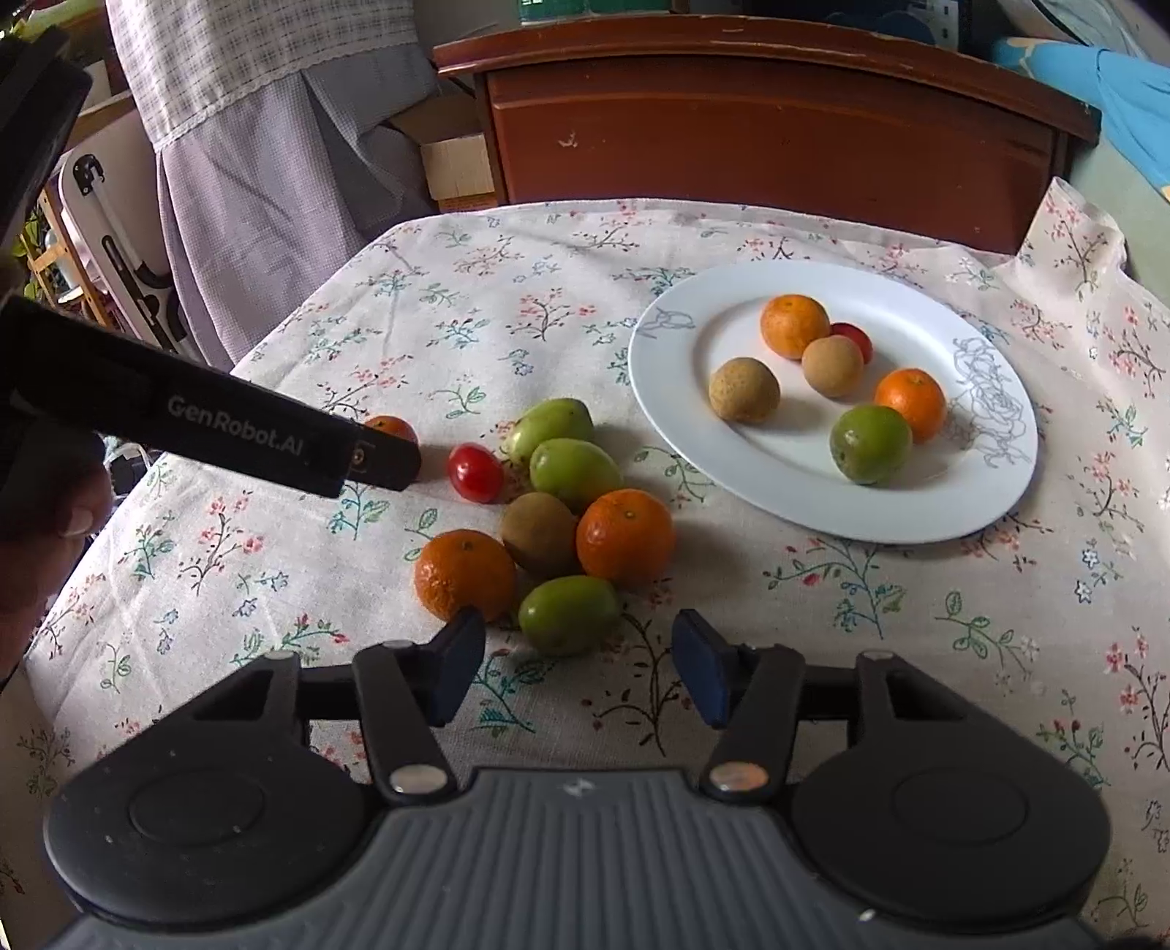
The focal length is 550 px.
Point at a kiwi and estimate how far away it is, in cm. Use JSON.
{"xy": [539, 533], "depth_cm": 17.8}
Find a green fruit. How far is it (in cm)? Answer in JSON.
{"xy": [570, 613], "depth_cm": 15.6}
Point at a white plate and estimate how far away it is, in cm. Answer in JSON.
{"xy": [804, 505], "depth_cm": 18.2}
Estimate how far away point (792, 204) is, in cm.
33.9
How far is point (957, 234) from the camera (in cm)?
29.9
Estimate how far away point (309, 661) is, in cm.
17.2
